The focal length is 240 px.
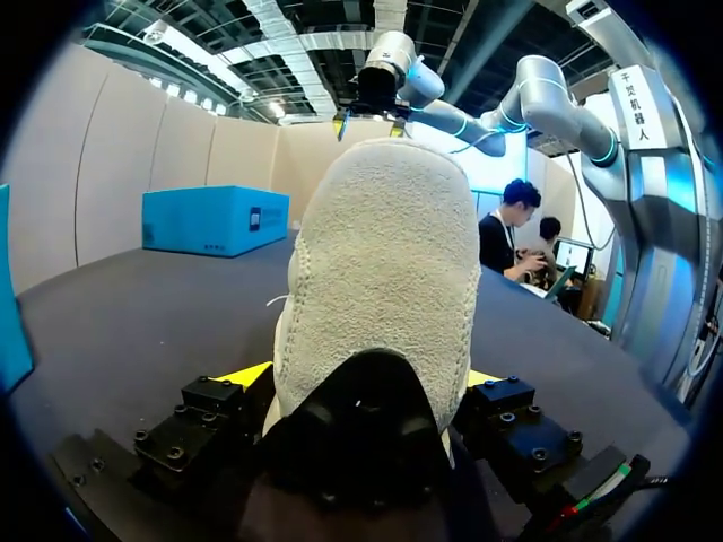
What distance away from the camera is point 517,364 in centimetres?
17.1

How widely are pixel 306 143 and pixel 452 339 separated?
283.1 centimetres

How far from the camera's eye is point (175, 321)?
17.1 centimetres

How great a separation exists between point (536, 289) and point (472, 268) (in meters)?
1.532

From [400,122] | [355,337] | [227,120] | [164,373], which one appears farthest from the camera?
[227,120]

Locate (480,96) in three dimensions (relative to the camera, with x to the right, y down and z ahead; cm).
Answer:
(250.1, -371.0, 338.8)

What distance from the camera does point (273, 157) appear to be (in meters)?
2.507

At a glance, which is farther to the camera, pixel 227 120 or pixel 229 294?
pixel 227 120

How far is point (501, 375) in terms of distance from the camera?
156 millimetres

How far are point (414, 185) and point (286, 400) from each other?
7.4 cm

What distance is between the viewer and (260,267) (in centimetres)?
38.5

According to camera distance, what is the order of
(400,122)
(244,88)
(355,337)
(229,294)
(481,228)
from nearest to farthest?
(355,337) → (229,294) → (400,122) → (481,228) → (244,88)

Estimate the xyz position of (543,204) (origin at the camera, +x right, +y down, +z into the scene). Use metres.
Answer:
(1.911, -0.743, 1.844)

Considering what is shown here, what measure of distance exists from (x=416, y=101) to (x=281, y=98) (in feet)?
18.497

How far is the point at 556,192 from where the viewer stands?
1782 millimetres

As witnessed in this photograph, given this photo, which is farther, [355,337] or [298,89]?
[298,89]

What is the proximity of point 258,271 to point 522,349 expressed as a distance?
1.232ft

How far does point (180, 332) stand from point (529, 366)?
12.16 inches

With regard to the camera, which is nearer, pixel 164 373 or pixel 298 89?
pixel 164 373

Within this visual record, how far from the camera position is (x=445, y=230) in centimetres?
6.4

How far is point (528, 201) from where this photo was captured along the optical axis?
1040 mm

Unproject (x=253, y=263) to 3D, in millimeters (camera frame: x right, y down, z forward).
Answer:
(-188, -23, 397)

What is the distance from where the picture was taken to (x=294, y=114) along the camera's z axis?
4.668 meters
